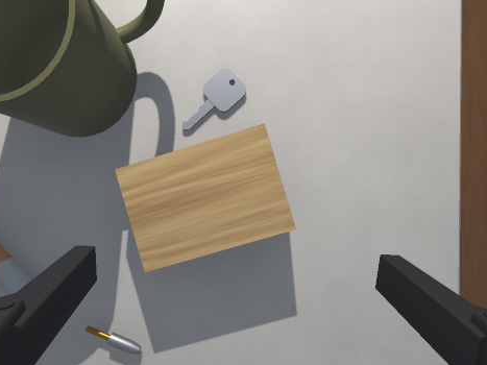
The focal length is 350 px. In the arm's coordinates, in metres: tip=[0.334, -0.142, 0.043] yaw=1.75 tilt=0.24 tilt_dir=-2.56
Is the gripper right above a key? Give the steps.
Key: pixel (218, 96)
Where the gripper would land: (241, 240)
Error right in the image ≈ -0.018 m
Error up in the image ≈ 0.093 m
Image right, in the arm's axes = (cos(yaw), sin(yaw)) = (cos(1.75), sin(1.75)) = (-0.178, 0.984)
Image up, in the arm's axes = (-sin(yaw), cos(yaw)) = (-0.984, -0.178)
Move = error right × image right + error up × image up = -0.018 × (-0.178, 0.984) + 0.093 × (-0.984, -0.178) = (-0.088, -0.034) m
New position = tip + move = (0.334, -0.142) + (-0.088, -0.034) = (0.246, -0.176) m
Length of the move = √((-0.088)² + (-0.034)²) = 0.094 m
Lined up (within 0.02 m)? 0.094 ≥ 0.02, so no
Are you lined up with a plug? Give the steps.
Plug: pixel (117, 341)
Where the gripper would land: (241, 240)
Error right in the image ≈ -0.082 m
Error up in the image ≈ -0.075 m
Image right, in the arm's axes = (cos(yaw), sin(yaw)) = (cos(1.75), sin(1.75)) = (-0.178, 0.984)
Image up, in the arm's axes = (-sin(yaw), cos(yaw)) = (-0.984, -0.178)
Move = error right × image right + error up × image up = -0.082 × (-0.178, 0.984) + (-0.075) × (-0.984, -0.178) = (0.088, -0.067) m
New position = tip + move = (0.334, -0.142) + (0.088, -0.067) = (0.422, -0.209) m
Length of the move = √(0.088² + (-0.067)²) = 0.111 m
Lined up (within 0.02 m)? 0.111 ≥ 0.02, so no
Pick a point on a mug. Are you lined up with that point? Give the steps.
Mug: pixel (26, 47)
Where the gripper would land: (241, 240)
Error right in the image ≈ -0.151 m
Error up in the image ≈ 0.124 m
Image right, in the arm's axes = (cos(yaw), sin(yaw)) = (cos(1.75), sin(1.75)) = (-0.178, 0.984)
Image up, in the arm's axes = (-sin(yaw), cos(yaw)) = (-0.984, -0.178)
Move = error right × image right + error up × image up = -0.151 × (-0.178, 0.984) + 0.124 × (-0.984, -0.178) = (-0.095, -0.171) m
New position = tip + move = (0.334, -0.142) + (-0.095, -0.171) = (0.239, -0.313) m
Length of the move = √((-0.095)² + (-0.171)²) = 0.196 m
Lined up (within 0.02 m)? 0.196 ≥ 0.02, so no
